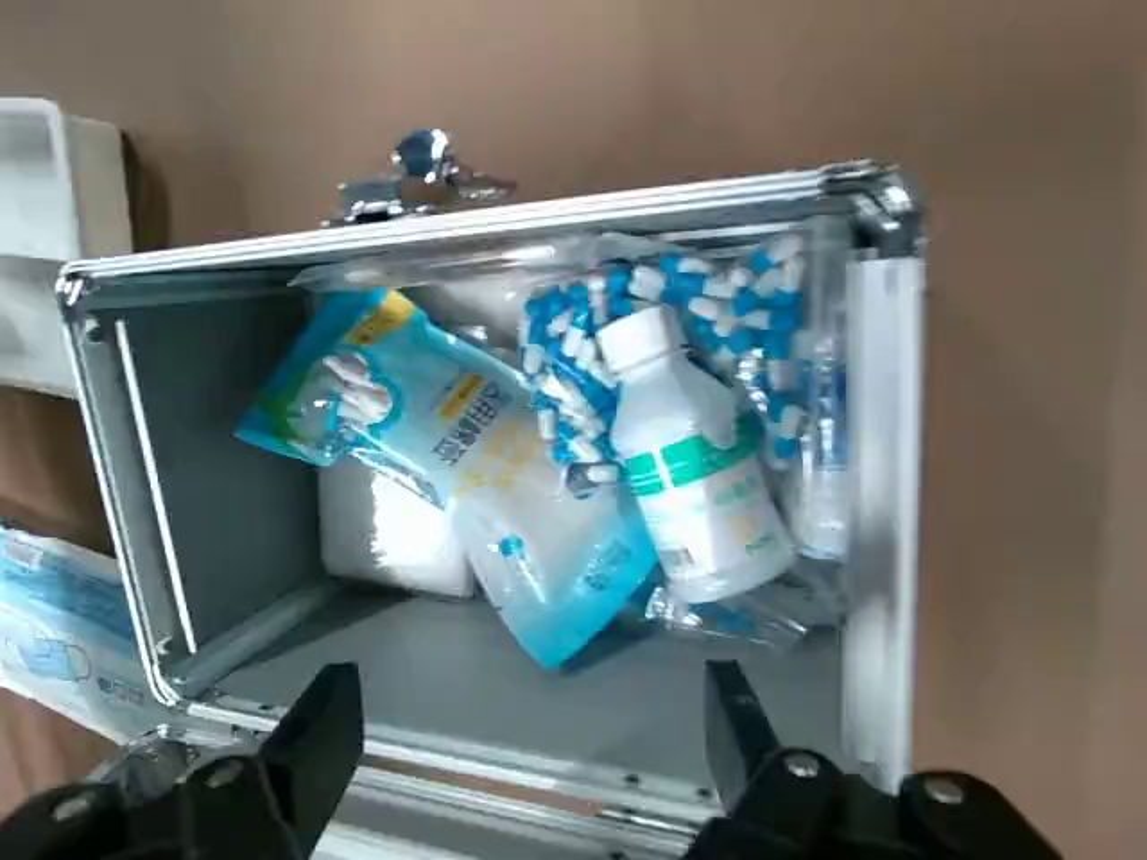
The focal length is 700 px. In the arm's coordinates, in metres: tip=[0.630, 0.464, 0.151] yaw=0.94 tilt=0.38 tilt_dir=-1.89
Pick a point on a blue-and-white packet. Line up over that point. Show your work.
Blue-and-white packet: at (472, 430)
Where the gripper would land: (645, 536)
Error right in the image ~ -0.073 m
Error up in the image ~ 0.029 m
Image right, in the arm's axes = (cos(yaw), sin(yaw)) = (cos(0.94), sin(0.94)) = (0.590, 0.808)
Image up, in the arm's axes = (-sin(yaw), cos(yaw)) = (-0.808, 0.590)
Move = error right * image right + error up * image up = -0.073 * (0.590, 0.808) + 0.029 * (-0.808, 0.590) = (-0.067, -0.042) m
Target = tip + move = (0.630, 0.464) + (-0.067, -0.042) = (0.563, 0.422) m
Length of the move = sqrt((-0.067)**2 + (-0.042)**2) = 0.079 m
Lined up before the move (within 0.02 m)? 0.079 >= 0.02, so no
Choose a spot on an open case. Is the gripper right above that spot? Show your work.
Open case: at (215, 482)
Where the gripper would land: (645, 536)
Error right in the image ~ -0.164 m
Error up in the image ~ 0.009 m
Image right, in the arm's axes = (cos(yaw), sin(yaw)) = (cos(0.94), sin(0.94)) = (0.590, 0.808)
Image up, in the arm's axes = (-sin(yaw), cos(yaw)) = (-0.808, 0.590)
Move = error right * image right + error up * image up = -0.164 * (0.590, 0.808) + 0.009 * (-0.808, 0.590) = (-0.104, -0.127) m
Target = tip + move = (0.630, 0.464) + (-0.104, -0.127) = (0.526, 0.337) m
Length of the move = sqrt((-0.104)**2 + (-0.127)**2) = 0.164 m
Lined up (within 0.02 m)? 0.164 >= 0.02, so no
